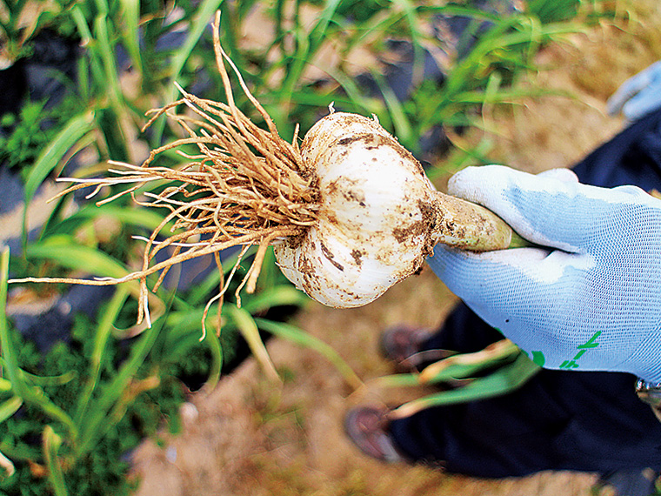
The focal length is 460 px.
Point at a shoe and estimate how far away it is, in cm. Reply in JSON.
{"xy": [410, 348], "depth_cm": 57.8}
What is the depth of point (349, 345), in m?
0.596
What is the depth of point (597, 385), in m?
0.334
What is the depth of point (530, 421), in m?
0.386
